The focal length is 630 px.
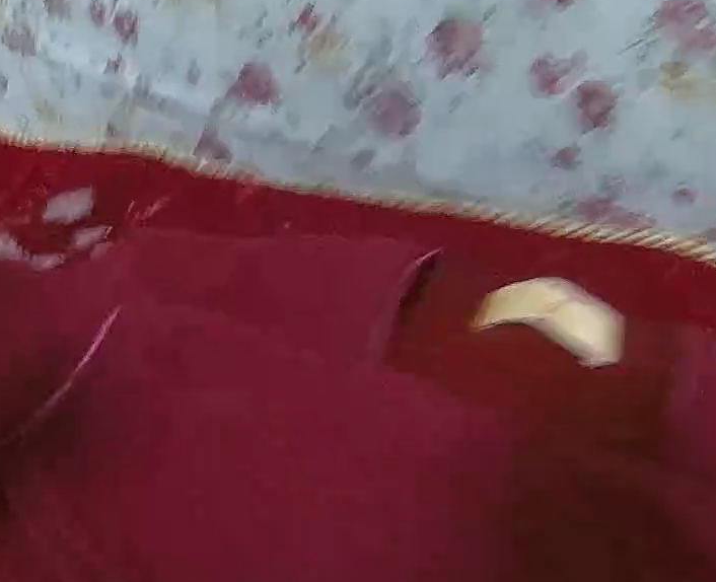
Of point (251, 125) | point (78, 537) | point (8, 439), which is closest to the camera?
point (78, 537)

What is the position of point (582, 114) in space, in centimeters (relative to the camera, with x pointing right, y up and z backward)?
(10.5, 8.4, -26.6)

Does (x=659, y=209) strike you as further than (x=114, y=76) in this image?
No

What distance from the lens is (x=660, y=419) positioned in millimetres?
176

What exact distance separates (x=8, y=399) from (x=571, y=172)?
0.826 ft

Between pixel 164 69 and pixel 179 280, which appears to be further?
pixel 164 69

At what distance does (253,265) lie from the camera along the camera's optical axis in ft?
0.753

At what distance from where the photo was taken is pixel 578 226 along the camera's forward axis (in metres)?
0.285

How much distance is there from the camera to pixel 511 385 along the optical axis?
19.1 centimetres

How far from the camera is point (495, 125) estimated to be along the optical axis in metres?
0.285

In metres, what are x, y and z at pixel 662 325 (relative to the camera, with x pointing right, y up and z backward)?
(0.112, -0.005, -0.208)

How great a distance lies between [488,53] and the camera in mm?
274

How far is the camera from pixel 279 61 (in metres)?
0.315

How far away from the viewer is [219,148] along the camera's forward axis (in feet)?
1.152

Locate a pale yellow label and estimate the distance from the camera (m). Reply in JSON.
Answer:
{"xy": [550, 321], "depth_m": 0.206}

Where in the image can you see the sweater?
[305,519]

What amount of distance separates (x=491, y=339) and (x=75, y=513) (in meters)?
0.141

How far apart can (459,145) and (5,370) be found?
223 millimetres

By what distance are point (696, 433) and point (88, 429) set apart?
182 millimetres
